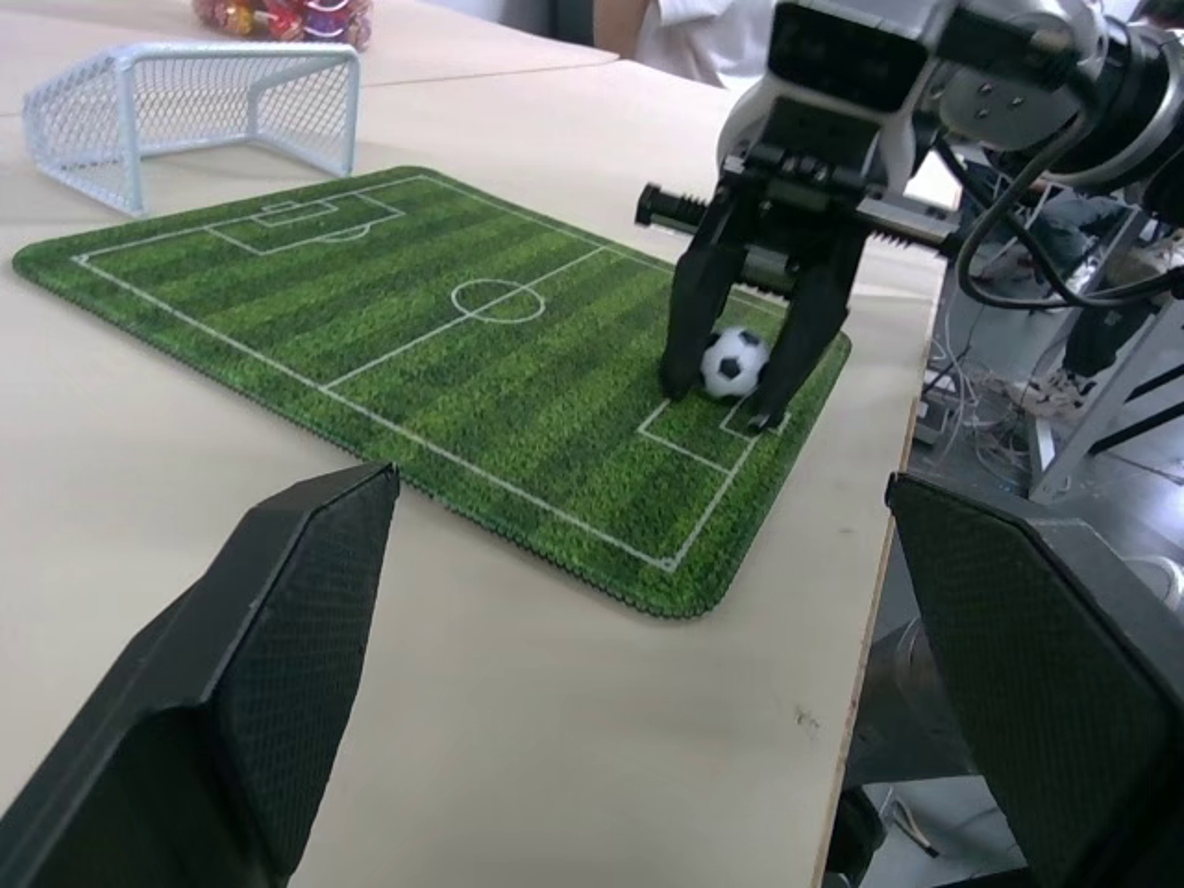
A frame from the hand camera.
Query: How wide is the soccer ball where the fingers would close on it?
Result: Best guess: 2.1 centimeters.
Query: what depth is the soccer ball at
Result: I'd say 23.9 centimeters.
